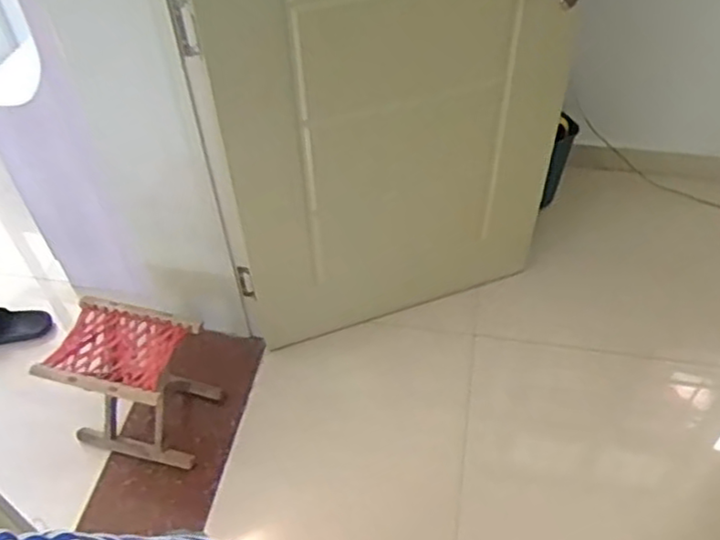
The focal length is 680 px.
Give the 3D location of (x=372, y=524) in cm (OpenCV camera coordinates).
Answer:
(3.0, 60.8, 162.1)

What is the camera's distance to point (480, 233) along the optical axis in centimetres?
184.1

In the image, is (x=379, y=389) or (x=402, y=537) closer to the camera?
(x=402, y=537)

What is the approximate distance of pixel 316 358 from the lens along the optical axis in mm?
1900

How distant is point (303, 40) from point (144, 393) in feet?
2.619

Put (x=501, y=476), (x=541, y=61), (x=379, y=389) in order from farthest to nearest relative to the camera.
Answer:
(x=379, y=389) > (x=501, y=476) > (x=541, y=61)

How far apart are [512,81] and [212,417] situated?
3.691 feet

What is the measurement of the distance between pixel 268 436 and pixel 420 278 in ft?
1.954

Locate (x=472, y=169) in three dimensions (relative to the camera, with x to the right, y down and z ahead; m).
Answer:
(0.280, -0.252, 1.697)

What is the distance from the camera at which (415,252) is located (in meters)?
1.847

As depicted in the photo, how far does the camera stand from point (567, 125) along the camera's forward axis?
6.664 ft

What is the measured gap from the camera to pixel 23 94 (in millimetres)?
1571

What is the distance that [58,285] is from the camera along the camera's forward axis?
2.159m

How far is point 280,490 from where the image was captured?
169.0 cm

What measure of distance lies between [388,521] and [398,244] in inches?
27.43

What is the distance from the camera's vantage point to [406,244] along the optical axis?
5.981 ft

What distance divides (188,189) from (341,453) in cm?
80.4

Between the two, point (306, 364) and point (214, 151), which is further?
point (306, 364)

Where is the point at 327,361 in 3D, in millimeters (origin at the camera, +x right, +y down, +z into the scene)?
(-92, 256, 1896)

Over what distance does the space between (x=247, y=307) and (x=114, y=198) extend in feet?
1.652

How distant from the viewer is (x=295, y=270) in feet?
6.012

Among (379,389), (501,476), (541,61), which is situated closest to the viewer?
(541,61)

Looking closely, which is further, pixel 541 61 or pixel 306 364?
pixel 306 364
